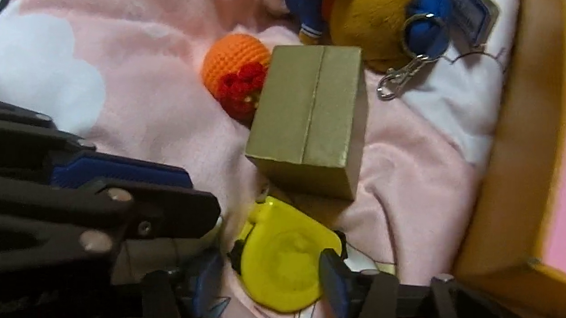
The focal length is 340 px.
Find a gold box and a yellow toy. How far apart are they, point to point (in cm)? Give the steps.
Gold box: pixel (308, 118), depth ~ 14.1 cm
Yellow toy: pixel (281, 261), depth ~ 14.2 cm
Difference across the image ~ 6.2 cm
Depth difference = 14.2 - 14.1 = 0.1 cm
Total distance = sqrt(difference across the image**2 + depth difference**2) = sqrt(6.2**2 + 0.1**2) = 6.2 cm
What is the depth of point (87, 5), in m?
0.150
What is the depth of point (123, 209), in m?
0.081
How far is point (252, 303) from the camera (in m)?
0.148
